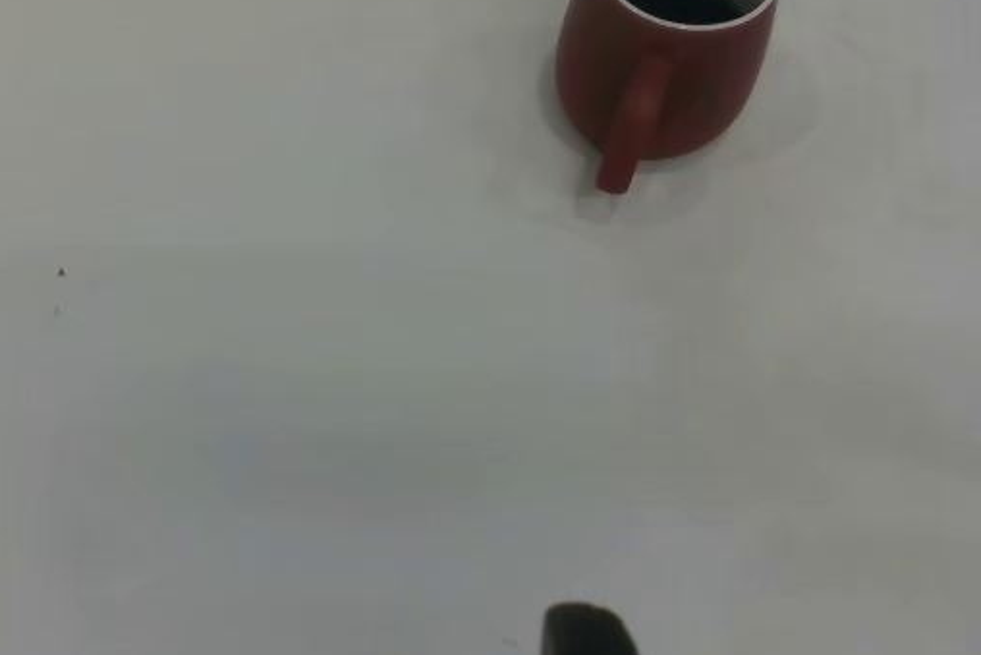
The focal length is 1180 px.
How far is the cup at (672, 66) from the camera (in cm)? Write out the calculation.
Actual span ≈ 9.4 cm
Opposite edges: (557, 66), (759, 66)
Span in pixels = 759 - 557 = 202 px
Distance from the camera = focal length × actual span / span in pixels = 1180 × 9.4 / 202 = 54.9 cm
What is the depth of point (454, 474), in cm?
51.7
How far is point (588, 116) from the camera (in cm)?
56.8
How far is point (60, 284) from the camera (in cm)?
56.1
